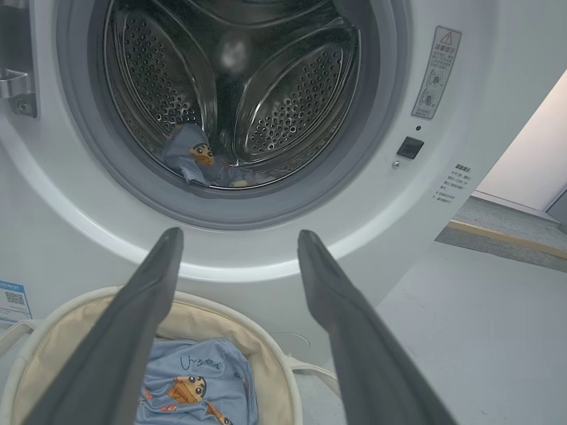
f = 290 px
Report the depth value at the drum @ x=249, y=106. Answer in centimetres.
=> 57.9
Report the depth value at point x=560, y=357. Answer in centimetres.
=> 87.7
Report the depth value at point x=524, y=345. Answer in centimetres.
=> 87.5
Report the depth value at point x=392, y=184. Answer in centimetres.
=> 34.5
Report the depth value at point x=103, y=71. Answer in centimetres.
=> 26.2
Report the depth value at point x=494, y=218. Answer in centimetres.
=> 132.7
